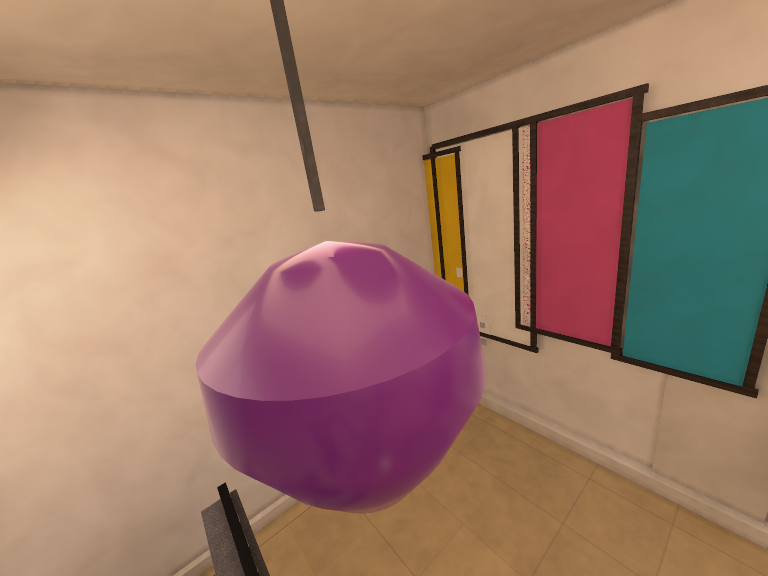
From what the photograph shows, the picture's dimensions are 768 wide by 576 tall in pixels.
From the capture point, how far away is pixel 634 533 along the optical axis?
6.888 feet

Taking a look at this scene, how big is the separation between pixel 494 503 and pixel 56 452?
9.582ft

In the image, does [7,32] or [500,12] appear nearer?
[7,32]

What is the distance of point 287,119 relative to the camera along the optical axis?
7.304 feet

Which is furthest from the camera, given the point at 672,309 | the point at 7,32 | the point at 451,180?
the point at 451,180

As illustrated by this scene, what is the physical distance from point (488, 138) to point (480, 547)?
310.0cm

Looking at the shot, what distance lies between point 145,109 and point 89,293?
108.5cm

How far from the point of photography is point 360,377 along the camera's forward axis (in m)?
0.277

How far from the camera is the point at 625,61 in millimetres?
1822

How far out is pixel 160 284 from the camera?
1.899m

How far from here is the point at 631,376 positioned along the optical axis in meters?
2.306

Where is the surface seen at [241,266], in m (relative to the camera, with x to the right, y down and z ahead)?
(-1.018, -0.154, 2.179)

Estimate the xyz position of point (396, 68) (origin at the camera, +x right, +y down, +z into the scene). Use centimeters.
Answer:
(8.0, -140.7, 195.6)

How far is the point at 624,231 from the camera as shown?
2.001m

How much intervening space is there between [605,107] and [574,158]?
316 millimetres

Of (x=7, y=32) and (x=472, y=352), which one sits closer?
(x=472, y=352)

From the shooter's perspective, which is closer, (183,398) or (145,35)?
(145,35)

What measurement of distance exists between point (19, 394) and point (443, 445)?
237.1cm

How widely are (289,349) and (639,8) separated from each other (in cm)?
253.6

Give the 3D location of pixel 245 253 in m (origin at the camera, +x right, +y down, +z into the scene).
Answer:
(-0.991, -0.247, 2.182)

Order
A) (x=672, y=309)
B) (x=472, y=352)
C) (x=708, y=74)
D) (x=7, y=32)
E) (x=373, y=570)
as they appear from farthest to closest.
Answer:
(x=373, y=570)
(x=672, y=309)
(x=708, y=74)
(x=7, y=32)
(x=472, y=352)

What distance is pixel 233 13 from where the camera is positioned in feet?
3.853

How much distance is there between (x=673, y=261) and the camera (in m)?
1.871
